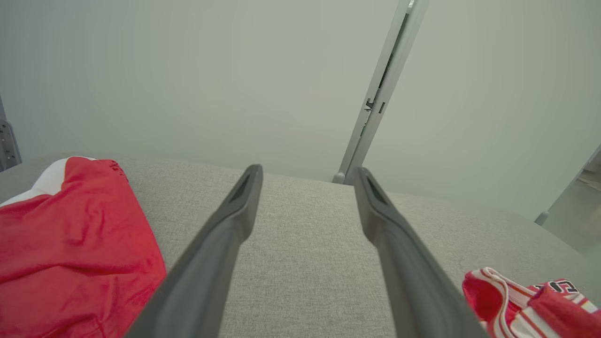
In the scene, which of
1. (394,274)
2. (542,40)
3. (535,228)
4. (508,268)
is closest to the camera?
(394,274)

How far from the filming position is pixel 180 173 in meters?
0.350

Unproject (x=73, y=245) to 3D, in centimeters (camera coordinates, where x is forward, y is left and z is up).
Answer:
(17.1, 17.6, -6.6)

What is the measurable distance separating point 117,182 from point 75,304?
0.429 feet

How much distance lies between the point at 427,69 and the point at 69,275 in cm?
79.6

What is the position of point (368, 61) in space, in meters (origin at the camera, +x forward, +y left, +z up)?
(0.615, -0.189, 0.272)

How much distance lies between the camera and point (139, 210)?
0.757 ft

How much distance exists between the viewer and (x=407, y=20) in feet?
1.910

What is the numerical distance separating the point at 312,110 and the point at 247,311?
54.6 centimetres

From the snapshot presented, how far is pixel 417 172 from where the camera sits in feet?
2.606

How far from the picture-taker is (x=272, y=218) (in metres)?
0.297

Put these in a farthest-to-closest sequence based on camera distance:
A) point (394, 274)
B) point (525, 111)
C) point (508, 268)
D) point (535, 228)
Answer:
point (525, 111) → point (535, 228) → point (508, 268) → point (394, 274)

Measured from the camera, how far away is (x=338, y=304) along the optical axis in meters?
0.214

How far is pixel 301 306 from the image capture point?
0.672 ft

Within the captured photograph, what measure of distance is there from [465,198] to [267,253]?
0.925 meters

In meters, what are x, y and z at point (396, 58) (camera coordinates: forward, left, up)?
(0.617, -0.268, 0.282)

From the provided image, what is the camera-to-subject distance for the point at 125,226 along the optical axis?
0.697 ft

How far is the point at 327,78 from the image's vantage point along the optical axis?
2.042ft

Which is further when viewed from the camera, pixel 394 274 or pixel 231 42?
pixel 231 42

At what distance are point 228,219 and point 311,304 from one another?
0.590 feet

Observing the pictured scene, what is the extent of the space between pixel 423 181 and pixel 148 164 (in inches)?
32.63

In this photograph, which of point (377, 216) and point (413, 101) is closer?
point (377, 216)

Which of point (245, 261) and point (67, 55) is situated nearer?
point (245, 261)
